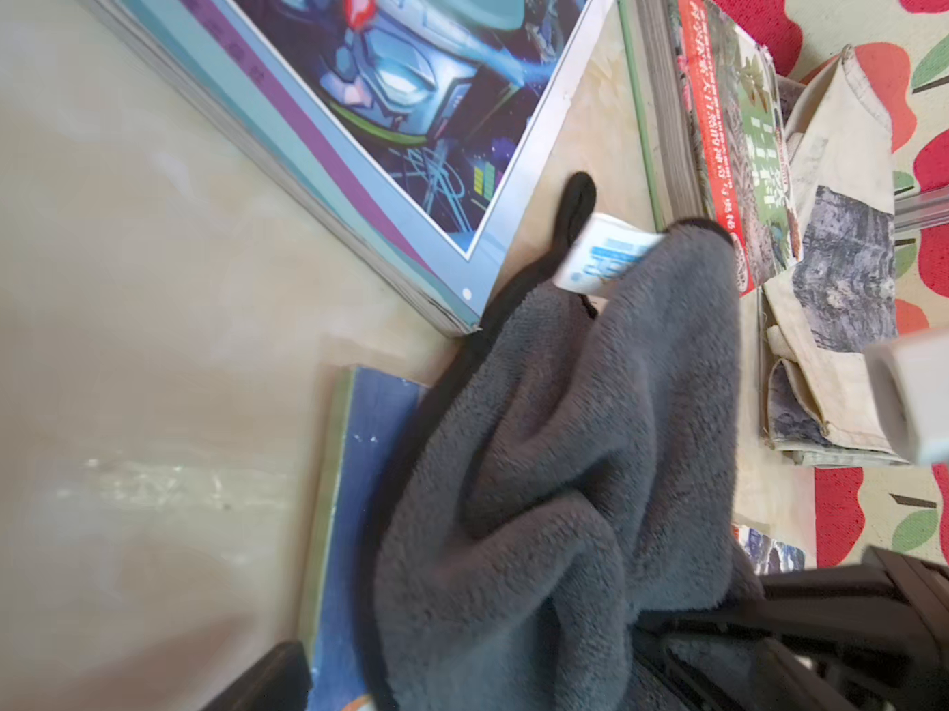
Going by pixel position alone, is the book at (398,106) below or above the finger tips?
The book at (398,106) appears above the finger tips in the image.

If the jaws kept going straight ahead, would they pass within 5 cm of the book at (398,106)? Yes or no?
no

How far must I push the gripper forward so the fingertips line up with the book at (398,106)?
Around 9.5 cm forward.

